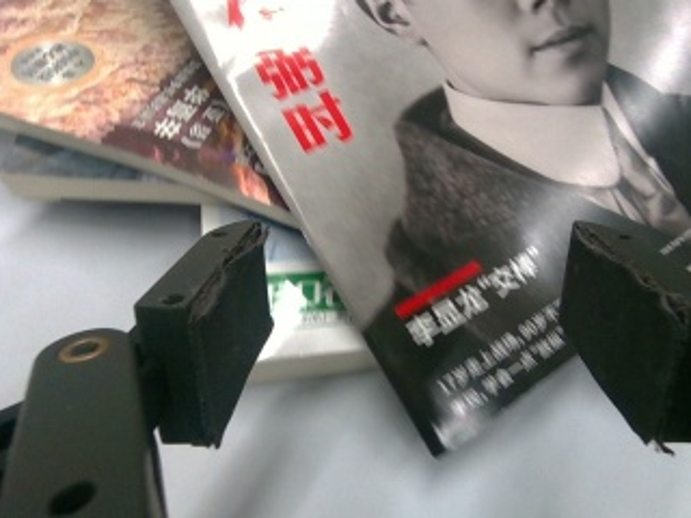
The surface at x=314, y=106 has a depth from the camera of 14.4 centimetres.
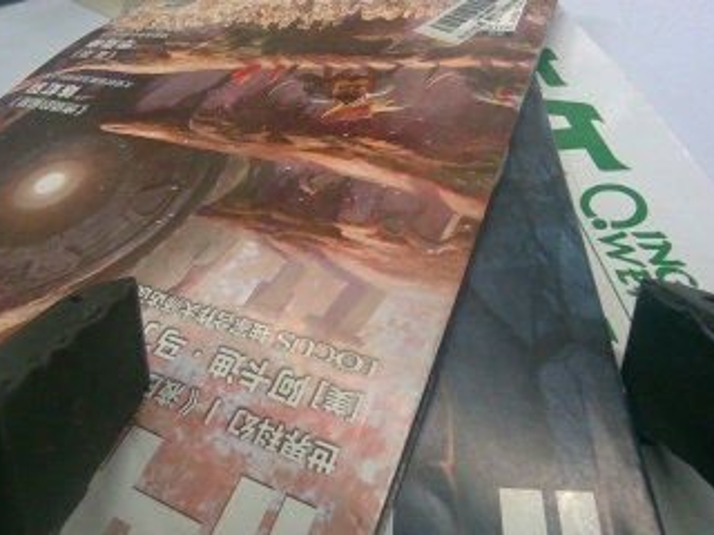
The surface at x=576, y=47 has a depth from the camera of 16.8 centimetres.
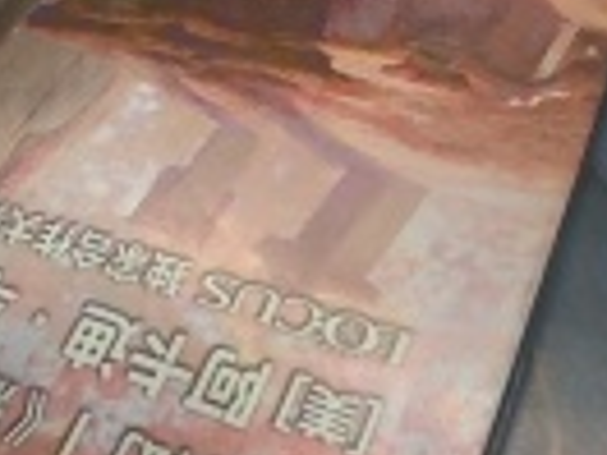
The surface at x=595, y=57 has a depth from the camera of 10.4 centimetres.
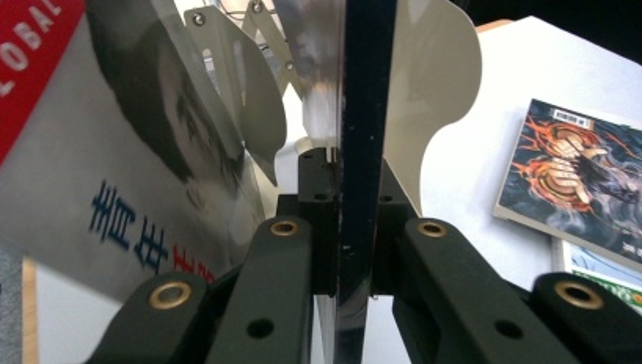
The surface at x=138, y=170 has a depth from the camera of 11.7 centimetres.
